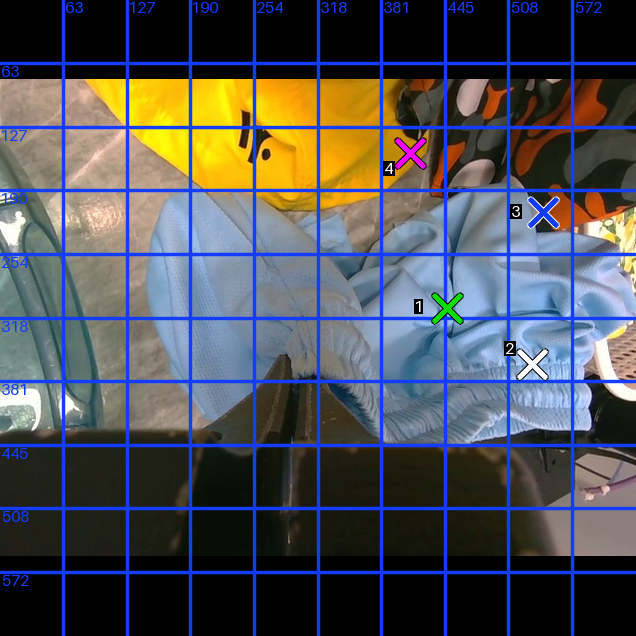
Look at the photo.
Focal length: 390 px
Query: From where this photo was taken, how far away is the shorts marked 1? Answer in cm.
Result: 27.3
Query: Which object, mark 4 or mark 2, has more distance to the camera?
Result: mark 4
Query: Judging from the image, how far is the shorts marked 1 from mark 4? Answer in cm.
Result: 12.1
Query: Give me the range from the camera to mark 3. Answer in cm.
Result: 26.9
